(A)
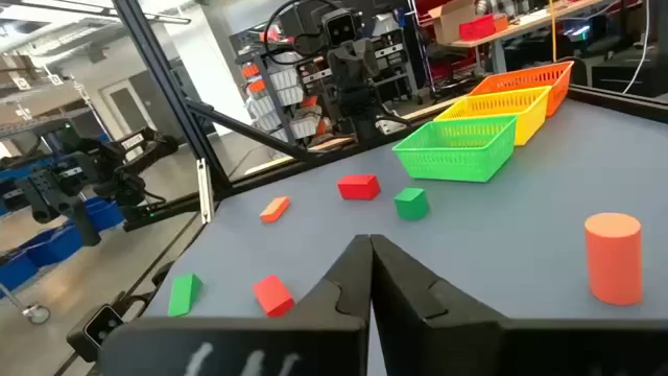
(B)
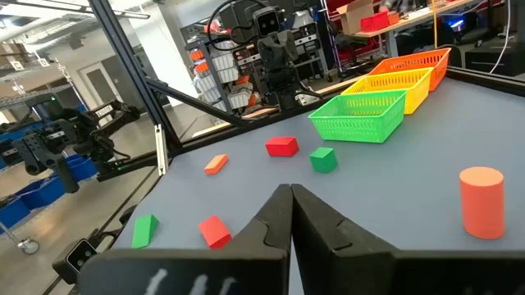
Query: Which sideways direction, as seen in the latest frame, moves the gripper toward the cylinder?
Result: right
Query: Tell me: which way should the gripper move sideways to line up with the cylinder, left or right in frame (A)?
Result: right
